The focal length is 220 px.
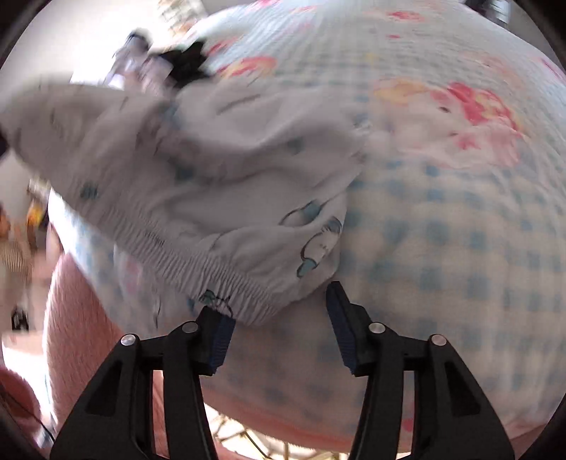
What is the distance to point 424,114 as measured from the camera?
15.7 centimetres

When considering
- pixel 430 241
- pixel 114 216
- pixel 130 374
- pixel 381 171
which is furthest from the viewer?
pixel 381 171

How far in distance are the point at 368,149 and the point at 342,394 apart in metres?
0.170

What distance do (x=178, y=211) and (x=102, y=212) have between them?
0.038 metres

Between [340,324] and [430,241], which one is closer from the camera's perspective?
[340,324]

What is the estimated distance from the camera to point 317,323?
115 millimetres

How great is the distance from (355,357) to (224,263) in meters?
0.064

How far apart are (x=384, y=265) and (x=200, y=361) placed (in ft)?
0.339

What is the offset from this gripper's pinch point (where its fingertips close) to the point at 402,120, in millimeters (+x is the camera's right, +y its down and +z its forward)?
(109, -138, 30)

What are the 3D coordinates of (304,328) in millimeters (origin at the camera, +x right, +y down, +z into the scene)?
(13, 55, 116)

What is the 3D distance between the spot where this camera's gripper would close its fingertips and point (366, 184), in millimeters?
88

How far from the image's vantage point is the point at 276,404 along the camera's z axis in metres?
0.110

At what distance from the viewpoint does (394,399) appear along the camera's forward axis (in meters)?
0.041

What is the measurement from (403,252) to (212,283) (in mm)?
103

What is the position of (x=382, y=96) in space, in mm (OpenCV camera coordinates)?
(106, -141, 178)

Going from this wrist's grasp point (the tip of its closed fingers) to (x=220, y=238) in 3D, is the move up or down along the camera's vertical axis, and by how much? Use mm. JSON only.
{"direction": "up", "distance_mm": 34}

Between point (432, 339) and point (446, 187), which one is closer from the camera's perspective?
point (432, 339)

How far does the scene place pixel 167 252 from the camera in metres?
0.085

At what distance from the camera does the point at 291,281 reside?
0.321ft

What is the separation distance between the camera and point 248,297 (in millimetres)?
91

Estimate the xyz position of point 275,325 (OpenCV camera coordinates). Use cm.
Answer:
(-0.4, 5.5, 12.1)

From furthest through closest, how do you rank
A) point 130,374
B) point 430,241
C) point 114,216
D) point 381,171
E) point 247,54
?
point 247,54
point 381,171
point 430,241
point 114,216
point 130,374

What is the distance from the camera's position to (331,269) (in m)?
0.118

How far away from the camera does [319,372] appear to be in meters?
0.104

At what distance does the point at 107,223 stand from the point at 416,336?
16.8cm

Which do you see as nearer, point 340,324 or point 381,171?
point 340,324

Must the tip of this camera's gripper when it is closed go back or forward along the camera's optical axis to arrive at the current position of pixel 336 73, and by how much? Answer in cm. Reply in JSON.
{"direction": "forward", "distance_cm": 9.1}
